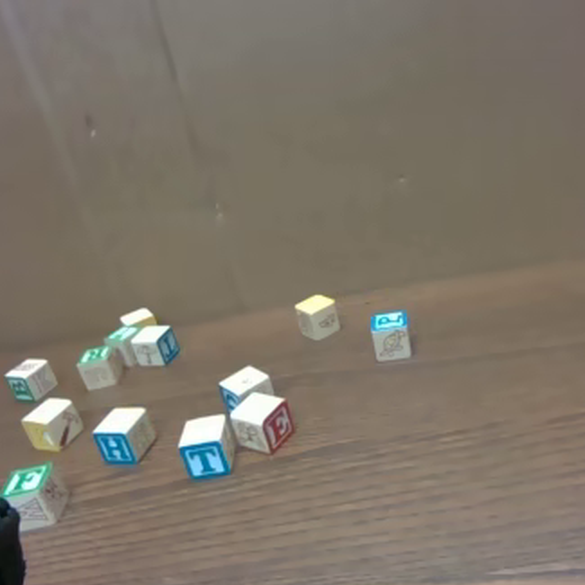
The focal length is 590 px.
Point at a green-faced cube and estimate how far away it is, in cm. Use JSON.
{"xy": [33, 492], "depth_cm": 38.4}
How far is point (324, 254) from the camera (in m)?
0.62
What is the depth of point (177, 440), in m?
0.46
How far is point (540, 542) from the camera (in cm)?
30.1
